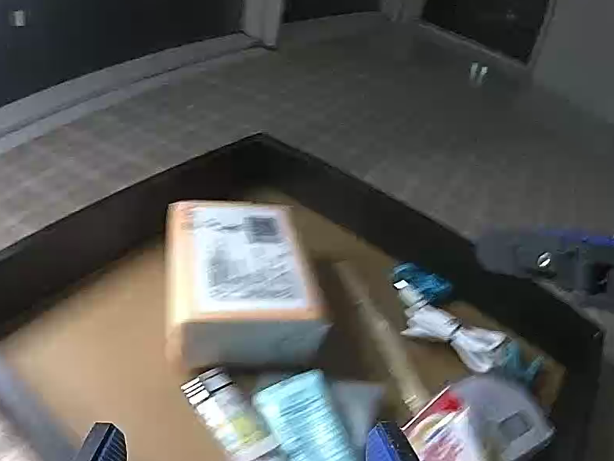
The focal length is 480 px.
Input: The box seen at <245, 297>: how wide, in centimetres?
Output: 8.7 cm
